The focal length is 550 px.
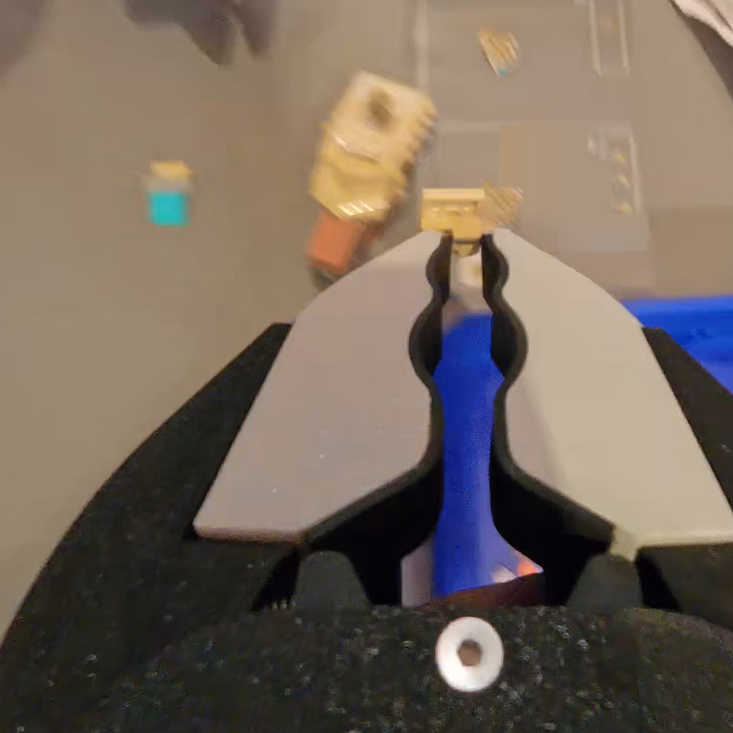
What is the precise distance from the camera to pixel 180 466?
79 millimetres

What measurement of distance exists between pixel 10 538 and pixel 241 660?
0.280 m

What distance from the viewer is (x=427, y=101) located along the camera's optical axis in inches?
9.44

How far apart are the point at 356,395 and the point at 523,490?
2.8 cm

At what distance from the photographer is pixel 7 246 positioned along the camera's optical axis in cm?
30.9

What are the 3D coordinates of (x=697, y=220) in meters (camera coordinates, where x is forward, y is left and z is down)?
(0.258, -0.178, -0.077)

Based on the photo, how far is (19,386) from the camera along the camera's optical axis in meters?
0.301

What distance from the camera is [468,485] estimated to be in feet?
0.862

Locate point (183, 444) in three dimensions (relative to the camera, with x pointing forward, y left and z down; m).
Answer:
(0.082, 0.023, 0.009)

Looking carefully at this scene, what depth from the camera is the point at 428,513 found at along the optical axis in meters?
0.078

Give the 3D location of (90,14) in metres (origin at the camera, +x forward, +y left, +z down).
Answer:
(0.316, 0.152, -0.201)

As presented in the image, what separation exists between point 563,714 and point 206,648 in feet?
0.105

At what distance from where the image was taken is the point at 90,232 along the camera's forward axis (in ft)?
0.998

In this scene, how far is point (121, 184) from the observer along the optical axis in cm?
30.4

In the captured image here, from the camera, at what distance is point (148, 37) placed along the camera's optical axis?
0.310 metres

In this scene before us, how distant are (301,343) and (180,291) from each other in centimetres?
21.8
